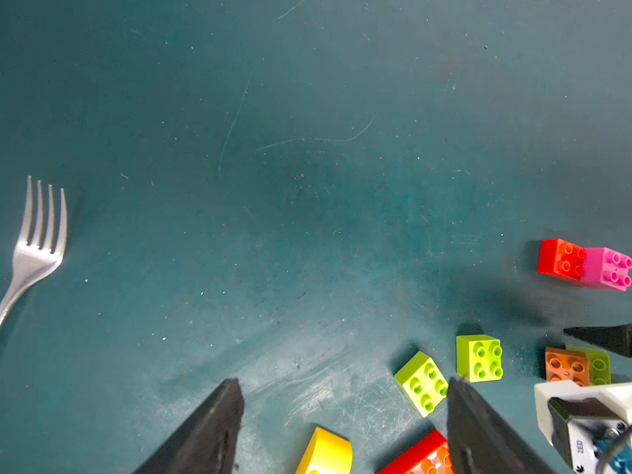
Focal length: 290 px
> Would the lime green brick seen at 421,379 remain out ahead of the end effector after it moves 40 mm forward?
yes
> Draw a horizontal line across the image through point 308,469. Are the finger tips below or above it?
The finger tips appear above point 308,469 in the image.
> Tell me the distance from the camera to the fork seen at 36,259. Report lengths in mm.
Somewhere near 188 mm.
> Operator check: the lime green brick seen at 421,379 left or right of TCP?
My answer: right.
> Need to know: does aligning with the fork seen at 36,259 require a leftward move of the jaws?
yes
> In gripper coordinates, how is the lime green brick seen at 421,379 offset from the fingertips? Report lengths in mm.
Go 60 mm to the right, 114 mm down and 98 mm forward.
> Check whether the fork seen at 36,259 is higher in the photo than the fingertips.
Yes.
